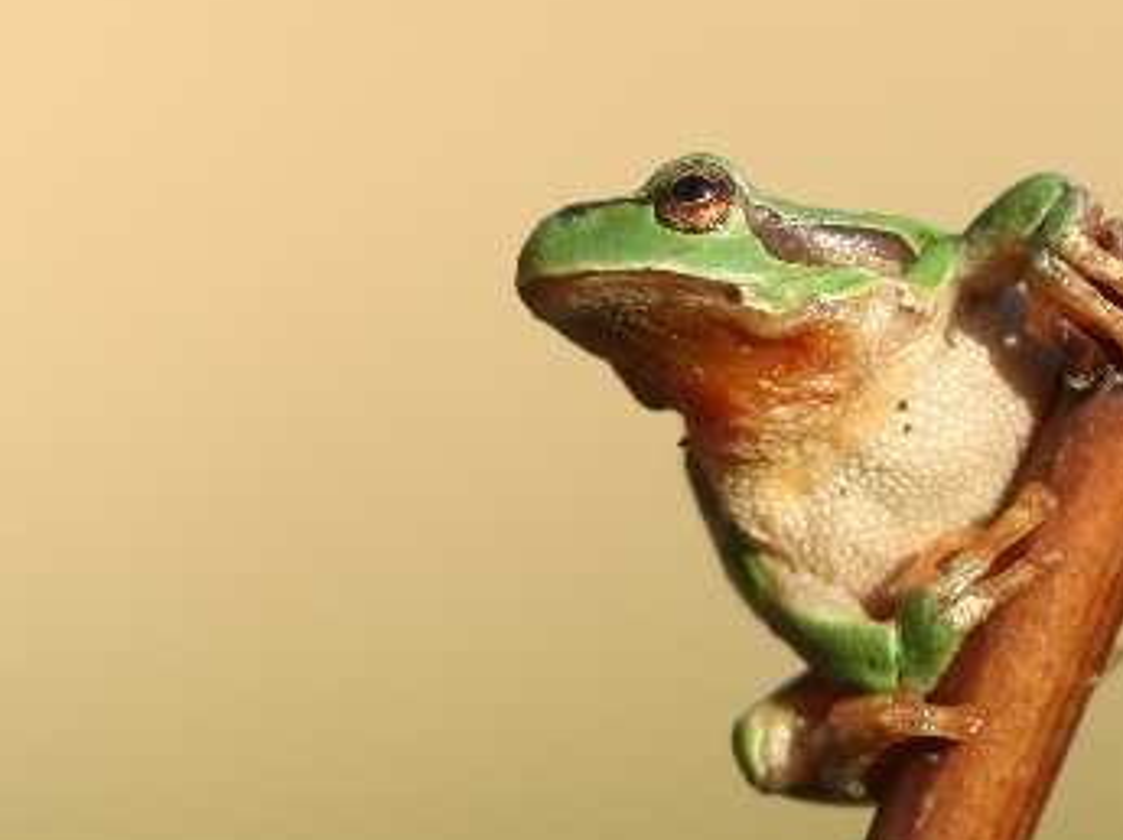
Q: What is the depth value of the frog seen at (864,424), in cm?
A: It's 19.9 cm away.
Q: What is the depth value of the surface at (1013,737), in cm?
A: It's 15.2 cm away.
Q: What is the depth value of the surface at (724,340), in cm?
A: It's 19.7 cm away.
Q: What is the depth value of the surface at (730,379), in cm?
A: It's 20.0 cm away.
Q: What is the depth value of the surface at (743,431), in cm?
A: It's 20.3 cm away.
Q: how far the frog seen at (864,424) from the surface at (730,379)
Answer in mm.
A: roughly 7 mm
